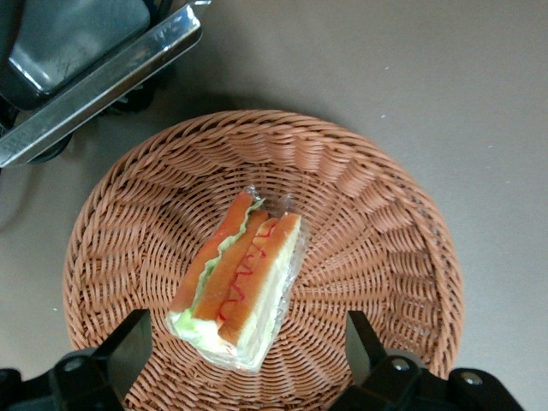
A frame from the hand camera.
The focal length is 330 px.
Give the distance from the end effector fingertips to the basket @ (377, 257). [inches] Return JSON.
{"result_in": 5.6}

